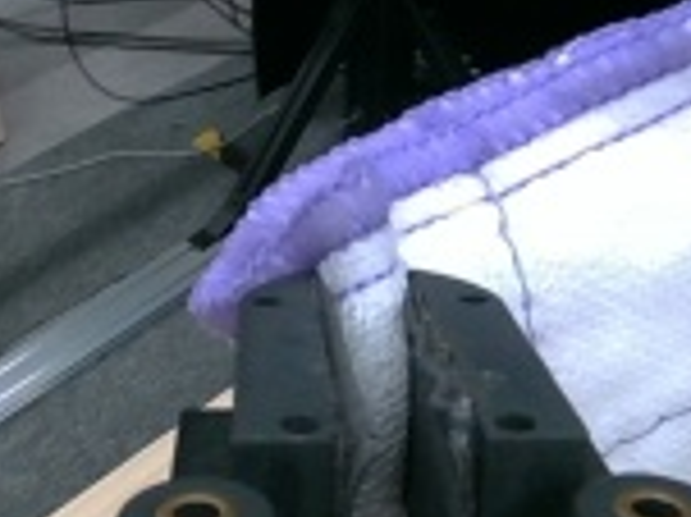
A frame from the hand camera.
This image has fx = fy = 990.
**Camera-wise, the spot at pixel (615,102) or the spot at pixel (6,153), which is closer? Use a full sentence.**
The nearer to the camera, of the spot at pixel (615,102) and the spot at pixel (6,153), is the spot at pixel (615,102).

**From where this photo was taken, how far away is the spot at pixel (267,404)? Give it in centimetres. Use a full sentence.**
In camera coordinates, the spot at pixel (267,404) has a depth of 8cm.

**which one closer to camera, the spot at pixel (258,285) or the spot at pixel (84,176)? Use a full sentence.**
Of the spot at pixel (258,285) and the spot at pixel (84,176), the lower depth value goes to the spot at pixel (258,285).

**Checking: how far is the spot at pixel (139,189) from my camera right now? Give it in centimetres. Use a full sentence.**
The camera sees the spot at pixel (139,189) at a depth of 157cm.

